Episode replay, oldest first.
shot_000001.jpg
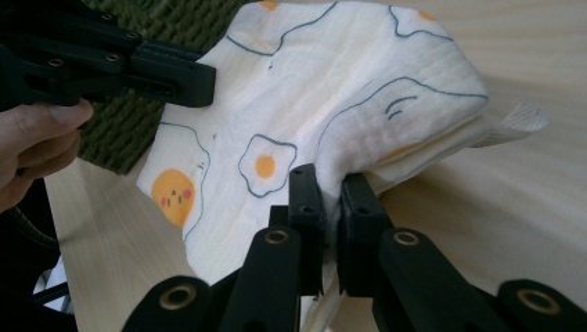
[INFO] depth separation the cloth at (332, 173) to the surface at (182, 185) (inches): 3.3
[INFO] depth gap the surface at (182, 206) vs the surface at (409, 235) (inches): 4.2
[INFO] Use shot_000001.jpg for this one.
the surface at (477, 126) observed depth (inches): 3.6
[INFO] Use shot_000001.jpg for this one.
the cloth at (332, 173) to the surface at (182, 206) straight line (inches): 4.5
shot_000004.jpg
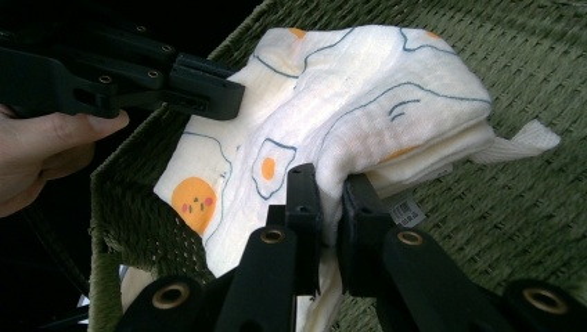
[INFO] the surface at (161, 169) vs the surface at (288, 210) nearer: surface at (288, 210)
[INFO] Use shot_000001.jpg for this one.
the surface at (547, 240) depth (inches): 4.8
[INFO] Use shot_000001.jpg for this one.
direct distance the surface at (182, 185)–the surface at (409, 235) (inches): 5.6
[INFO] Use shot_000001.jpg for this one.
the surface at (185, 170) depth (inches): 6.9
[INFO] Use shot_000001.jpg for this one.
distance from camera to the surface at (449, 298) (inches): 2.0
